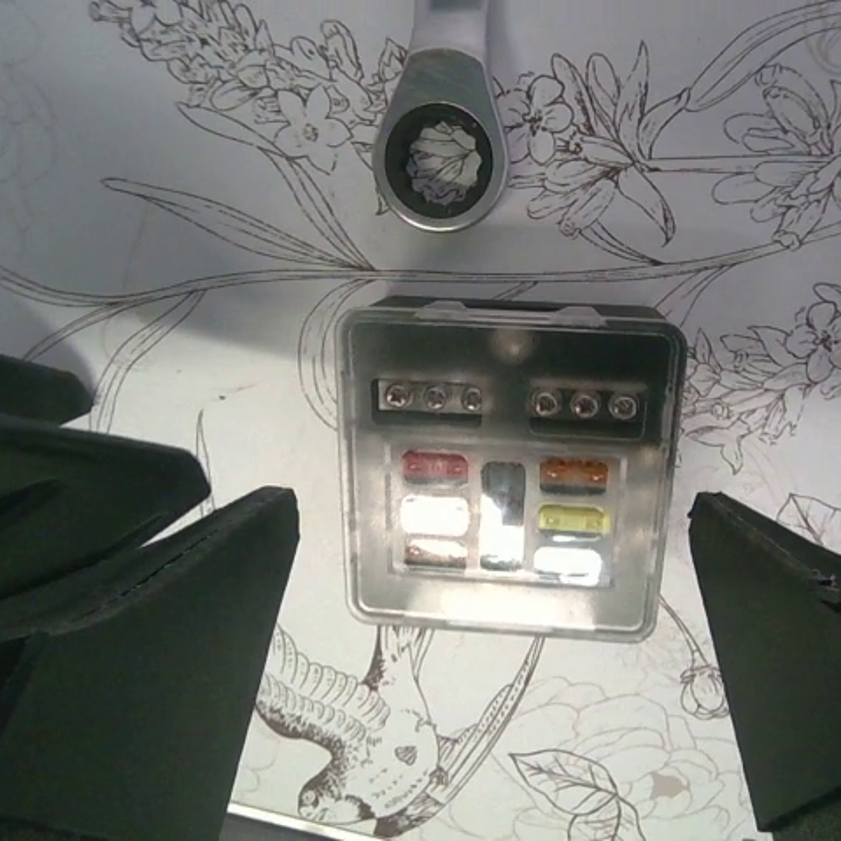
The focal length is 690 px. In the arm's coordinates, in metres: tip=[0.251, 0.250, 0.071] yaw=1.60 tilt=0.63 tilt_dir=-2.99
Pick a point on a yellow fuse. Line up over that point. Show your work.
Yellow fuse: pixel (558, 517)
Spot straight below the gripper: (490, 469)
Error right in the picture ≈ 0.017 m
Error up in the picture ≈ -0.012 m
Picture right, in the arm's axes = (cos(yaw), sin(yaw)) = (cos(1.60), sin(1.60)) = (-0.029, 1.000)
Picture up, in the arm's axes = (-sin(yaw), cos(yaw)) = (-1.000, -0.029)
Move = error right · picture right + error up · picture up = 0.017 · (-0.029, 1.000) + (-0.012) · (-1.000, -0.029) = (0.012, 0.017) m
New position = tip + move = (0.251, 0.250) + (0.012, 0.017) = (0.263, 0.267) m
Length of the move = √(0.012² + 0.017²) = 0.021 m
Lined up before the move (within 0.02 m)? 0.021 ≥ 0.02, so no
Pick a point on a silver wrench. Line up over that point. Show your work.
Silver wrench: pixel (440, 162)
Spot straight below the gripper: (490, 469)
Error right in the picture ≈ -0.018 m
Error up in the picture ≈ 0.078 m
Picture right, in the arm's axes = (cos(yaw), sin(yaw)) = (cos(1.60), sin(1.60)) = (-0.029, 1.000)
Picture up, in the arm's axes = (-sin(yaw), cos(yaw)) = (-1.000, -0.029)
Move = error right · picture right + error up · picture up = -0.018 · (-0.029, 1.000) + 0.078 · (-1.000, -0.029) = (-0.077, -0.020) m
New position = tip + move = (0.251, 0.250) + (-0.077, -0.020) = (0.174, 0.230) m
Length of the move = √((-0.077)² + (-0.020)²) = 0.080 m
Lined up before the move (within 0.02 m)? 0.080 ≥ 0.02, so no
